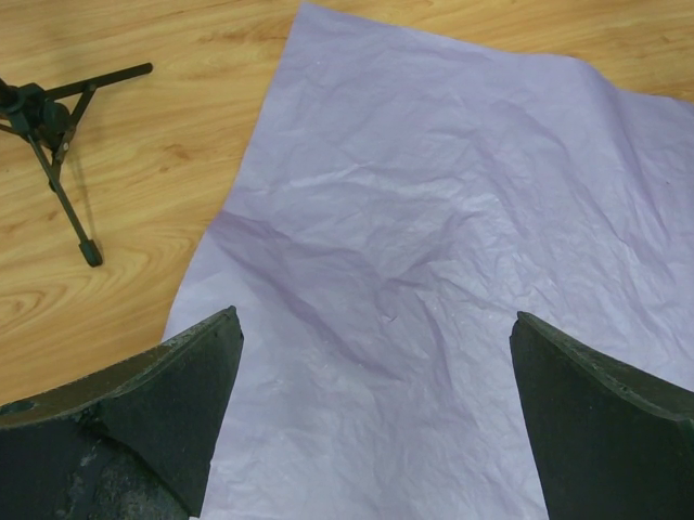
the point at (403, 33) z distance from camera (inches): 18.3
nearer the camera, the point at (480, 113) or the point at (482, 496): point at (482, 496)
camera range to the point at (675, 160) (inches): 16.9
